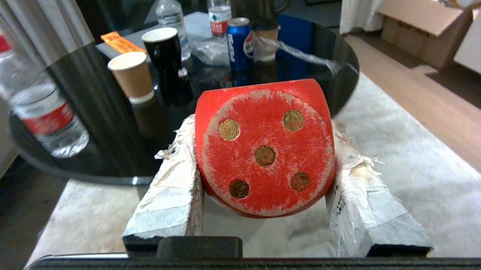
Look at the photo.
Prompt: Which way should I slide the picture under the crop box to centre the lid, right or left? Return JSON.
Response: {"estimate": "left"}

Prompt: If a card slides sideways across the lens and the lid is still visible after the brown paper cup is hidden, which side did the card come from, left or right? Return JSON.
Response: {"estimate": "left"}

